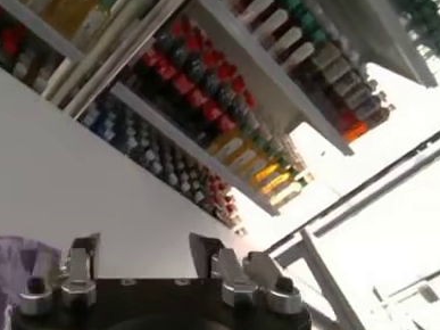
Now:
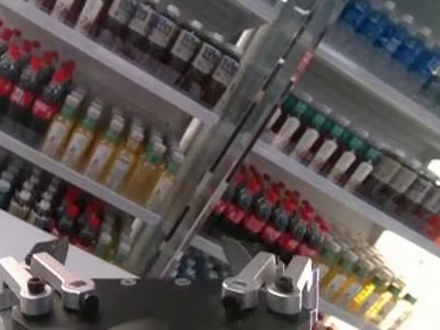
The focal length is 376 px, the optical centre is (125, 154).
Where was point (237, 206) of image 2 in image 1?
[169, 61]
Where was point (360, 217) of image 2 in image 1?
[287, 102]
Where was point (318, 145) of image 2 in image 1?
[270, 12]
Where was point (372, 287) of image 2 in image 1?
[275, 166]
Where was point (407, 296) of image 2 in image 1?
[301, 179]
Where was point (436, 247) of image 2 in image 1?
[340, 140]
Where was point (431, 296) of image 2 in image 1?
[319, 184]
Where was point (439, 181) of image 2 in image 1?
[367, 79]
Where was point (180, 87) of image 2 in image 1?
out of view
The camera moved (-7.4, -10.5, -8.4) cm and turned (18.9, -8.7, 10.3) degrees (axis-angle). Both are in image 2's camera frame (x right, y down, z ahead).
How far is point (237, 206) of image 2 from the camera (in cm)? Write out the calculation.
Same point in image 1: (169, 61)
Lens distortion: small
With the camera's turn undone = (169, 61) rotated by (-18.9, 8.7, -10.3) degrees = (220, 174)
Parallax in y = 174 − 206 = -32 px
Pixels from centre = 174 − 154 = 20 px
Depth = (focal length × move down − pixels from centre × move ahead) / parallax = (376 × (-10.5) − 20 × (-8.4)) / (-32) = (-3948 − (-168)) / (-32) = -3780 / (-32) = 118.1 cm
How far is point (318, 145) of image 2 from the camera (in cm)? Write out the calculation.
Same point in image 1: (270, 12)
Lens distortion: small
With the camera's turn undone = (270, 12) rotated by (-18.9, 8.7, -10.3) degrees = (308, 109)
Parallax in y = 109 − 145 = -36 px
Pixels from centre = 109 − 154 = -45 px
Depth = (focal length × move down − pixels from centre × move ahead) / parallax = (376 × (-10.5) − (-45) × (-8.4)) / (-36) = (-3948 − 378) / (-36) = -4326 / (-36) = 120.2 cm
